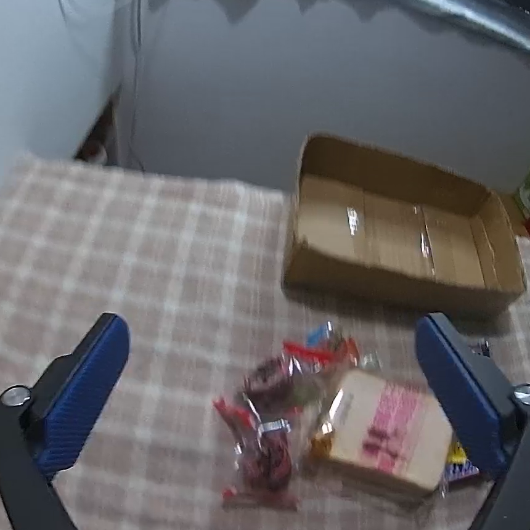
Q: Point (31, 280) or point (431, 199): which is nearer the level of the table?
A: point (31, 280)
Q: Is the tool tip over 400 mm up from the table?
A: no
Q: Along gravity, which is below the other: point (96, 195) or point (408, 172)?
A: point (96, 195)
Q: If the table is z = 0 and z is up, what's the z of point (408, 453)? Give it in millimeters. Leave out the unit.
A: 41
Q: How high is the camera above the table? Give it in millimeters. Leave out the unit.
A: 298
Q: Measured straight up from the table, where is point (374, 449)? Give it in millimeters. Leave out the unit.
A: 38
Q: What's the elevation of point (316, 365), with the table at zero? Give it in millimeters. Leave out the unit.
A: 32
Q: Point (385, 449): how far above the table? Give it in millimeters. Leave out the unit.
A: 40
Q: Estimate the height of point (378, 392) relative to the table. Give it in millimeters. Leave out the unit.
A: 40
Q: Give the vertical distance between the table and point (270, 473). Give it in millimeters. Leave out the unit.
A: 27
